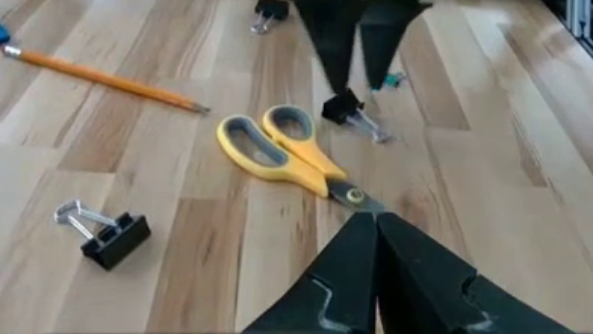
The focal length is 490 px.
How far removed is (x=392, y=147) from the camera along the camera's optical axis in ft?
1.218

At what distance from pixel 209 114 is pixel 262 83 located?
0.198 ft

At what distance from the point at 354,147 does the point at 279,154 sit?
0.060 meters

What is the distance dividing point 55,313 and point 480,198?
267 mm

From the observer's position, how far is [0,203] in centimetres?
30.6

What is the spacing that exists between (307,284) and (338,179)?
26.5cm

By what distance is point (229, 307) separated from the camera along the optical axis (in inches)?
10.40

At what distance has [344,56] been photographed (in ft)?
1.097

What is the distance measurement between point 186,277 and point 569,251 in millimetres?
240

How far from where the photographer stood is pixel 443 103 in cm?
42.1

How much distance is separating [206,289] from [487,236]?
17.8 centimetres

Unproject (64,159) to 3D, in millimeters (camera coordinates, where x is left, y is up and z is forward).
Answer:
(153, 5, 337)

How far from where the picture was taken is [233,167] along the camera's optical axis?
1.127 ft

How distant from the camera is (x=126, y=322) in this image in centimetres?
25.5

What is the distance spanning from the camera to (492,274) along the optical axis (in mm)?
290

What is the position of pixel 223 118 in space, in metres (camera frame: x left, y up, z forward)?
(0.056, 0.037, 0.381)

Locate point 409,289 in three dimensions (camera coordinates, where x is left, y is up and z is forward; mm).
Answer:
(-18, -20, 78)

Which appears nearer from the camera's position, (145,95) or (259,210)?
(259,210)

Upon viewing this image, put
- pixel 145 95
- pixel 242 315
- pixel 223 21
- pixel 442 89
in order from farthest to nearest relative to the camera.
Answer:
1. pixel 223 21
2. pixel 442 89
3. pixel 145 95
4. pixel 242 315

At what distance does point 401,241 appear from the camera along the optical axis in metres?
0.088

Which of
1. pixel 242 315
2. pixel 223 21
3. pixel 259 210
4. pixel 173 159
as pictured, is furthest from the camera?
pixel 223 21

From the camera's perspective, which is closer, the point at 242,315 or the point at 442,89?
the point at 242,315

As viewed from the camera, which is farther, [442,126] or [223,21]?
[223,21]
